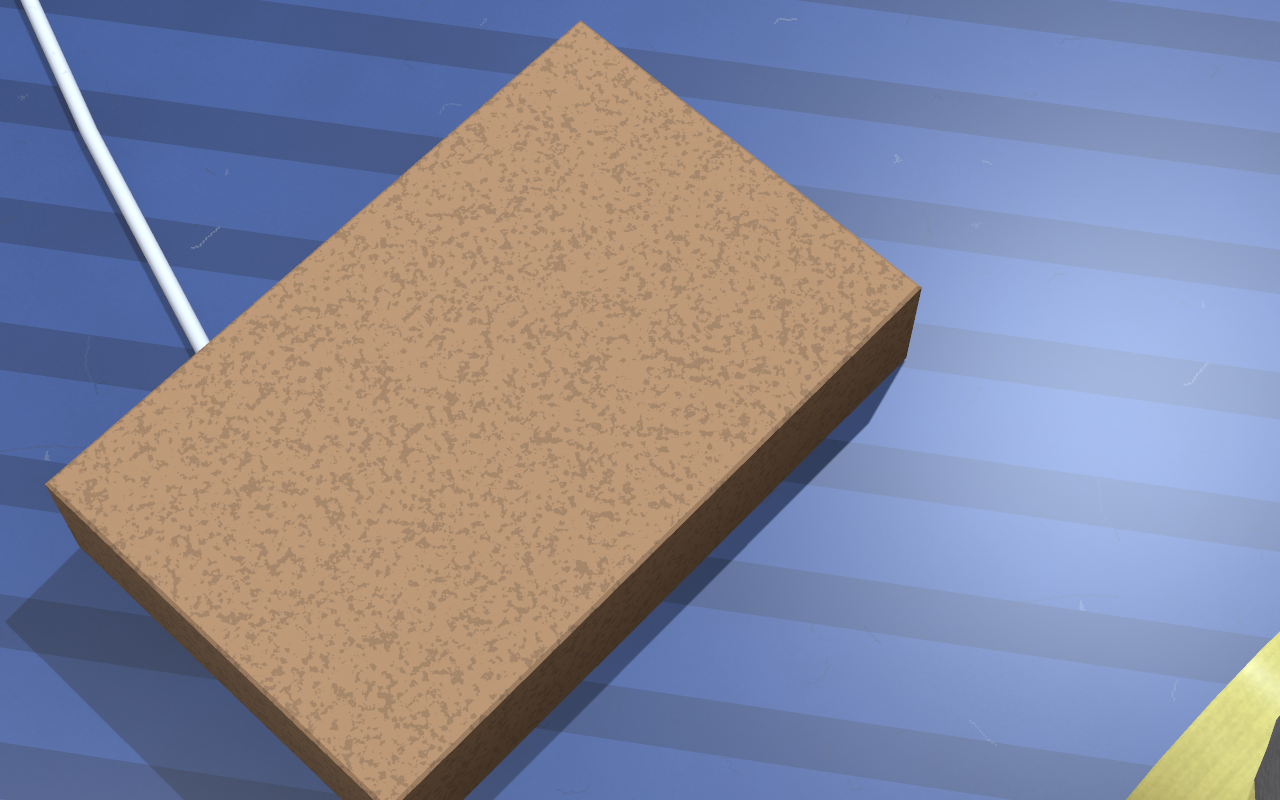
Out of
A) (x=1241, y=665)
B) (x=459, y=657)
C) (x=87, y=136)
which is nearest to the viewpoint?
(x=459, y=657)

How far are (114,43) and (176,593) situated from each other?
16.7cm

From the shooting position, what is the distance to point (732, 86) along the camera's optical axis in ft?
1.876

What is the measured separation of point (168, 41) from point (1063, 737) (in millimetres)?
273

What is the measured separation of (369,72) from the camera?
0.574 meters

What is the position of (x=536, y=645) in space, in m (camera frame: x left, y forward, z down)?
(0.021, 0.471, 0.049)

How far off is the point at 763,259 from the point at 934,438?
0.059 meters

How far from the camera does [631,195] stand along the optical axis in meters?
0.518

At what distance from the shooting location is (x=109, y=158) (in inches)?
21.98

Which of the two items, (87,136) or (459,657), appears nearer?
(459,657)

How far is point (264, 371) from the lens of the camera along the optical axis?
49.8cm

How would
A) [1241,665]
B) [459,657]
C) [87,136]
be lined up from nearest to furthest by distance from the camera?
[459,657], [1241,665], [87,136]

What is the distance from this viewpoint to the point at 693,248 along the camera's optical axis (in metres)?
0.512

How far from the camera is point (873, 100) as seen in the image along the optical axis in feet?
1.870

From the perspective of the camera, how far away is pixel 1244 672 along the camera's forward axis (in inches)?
13.67

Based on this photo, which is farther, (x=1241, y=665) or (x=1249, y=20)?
(x=1249, y=20)

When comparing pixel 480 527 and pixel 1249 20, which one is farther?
pixel 1249 20

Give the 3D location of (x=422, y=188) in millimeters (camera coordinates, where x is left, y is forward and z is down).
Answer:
(48, 518, -47)

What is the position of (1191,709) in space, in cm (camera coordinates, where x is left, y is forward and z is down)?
(-11.8, 50.1, 6.6)

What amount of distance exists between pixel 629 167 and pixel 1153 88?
0.457 feet

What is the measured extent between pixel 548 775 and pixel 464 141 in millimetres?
141

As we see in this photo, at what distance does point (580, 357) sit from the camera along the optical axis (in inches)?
19.67

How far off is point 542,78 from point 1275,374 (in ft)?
0.592
